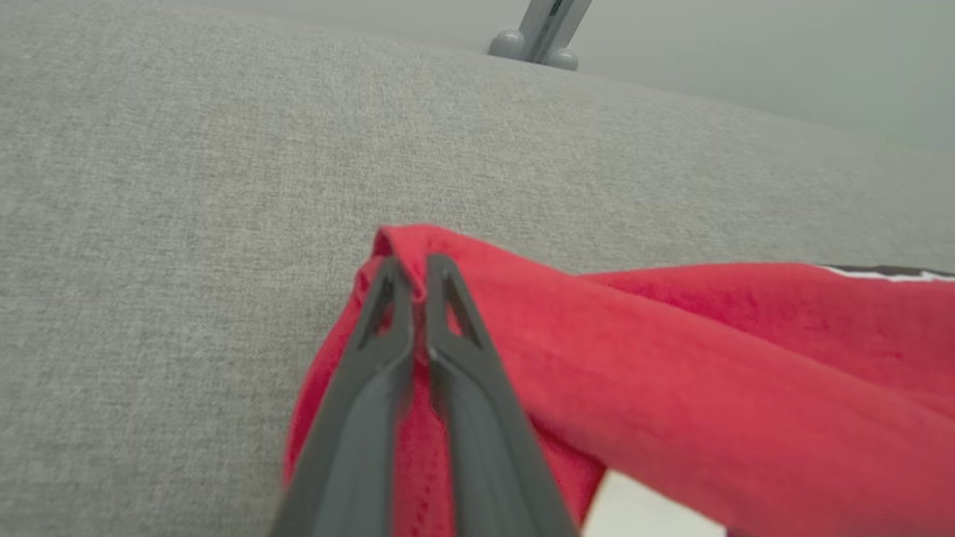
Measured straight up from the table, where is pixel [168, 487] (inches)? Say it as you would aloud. zero inches
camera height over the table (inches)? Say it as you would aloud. five inches
